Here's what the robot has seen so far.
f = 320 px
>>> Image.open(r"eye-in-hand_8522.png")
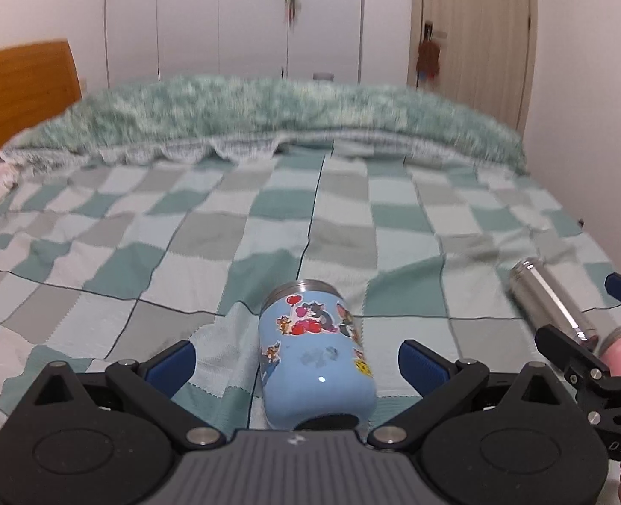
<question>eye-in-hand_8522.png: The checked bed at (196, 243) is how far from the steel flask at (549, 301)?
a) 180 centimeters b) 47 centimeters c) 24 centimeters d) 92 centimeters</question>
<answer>b</answer>
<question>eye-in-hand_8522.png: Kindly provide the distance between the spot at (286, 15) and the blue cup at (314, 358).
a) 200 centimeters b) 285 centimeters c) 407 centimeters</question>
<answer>a</answer>
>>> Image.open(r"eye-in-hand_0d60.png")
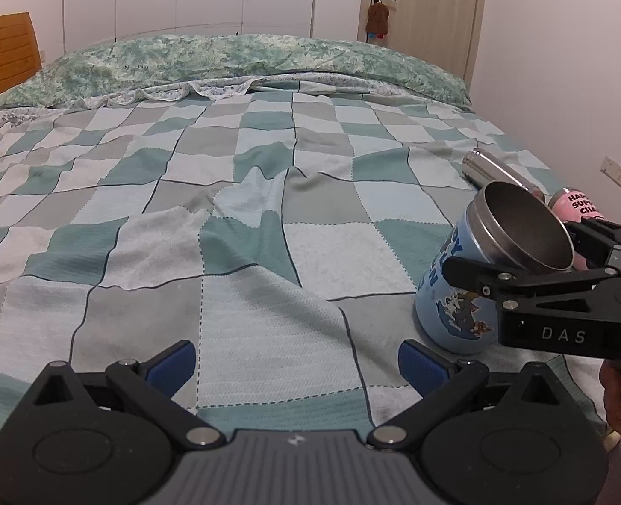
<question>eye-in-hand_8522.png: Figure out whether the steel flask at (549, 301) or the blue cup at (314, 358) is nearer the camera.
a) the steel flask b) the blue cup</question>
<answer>b</answer>
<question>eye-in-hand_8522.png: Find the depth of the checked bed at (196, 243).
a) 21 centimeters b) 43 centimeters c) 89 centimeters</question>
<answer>b</answer>
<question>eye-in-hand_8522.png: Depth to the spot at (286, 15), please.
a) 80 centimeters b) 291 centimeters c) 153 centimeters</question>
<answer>c</answer>
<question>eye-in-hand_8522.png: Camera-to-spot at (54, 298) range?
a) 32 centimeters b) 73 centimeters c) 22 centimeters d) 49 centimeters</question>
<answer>a</answer>
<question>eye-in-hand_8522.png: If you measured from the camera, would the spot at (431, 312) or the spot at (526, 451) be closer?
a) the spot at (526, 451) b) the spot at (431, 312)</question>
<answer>a</answer>
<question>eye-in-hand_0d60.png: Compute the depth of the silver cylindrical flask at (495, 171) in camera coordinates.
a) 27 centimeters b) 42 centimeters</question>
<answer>b</answer>
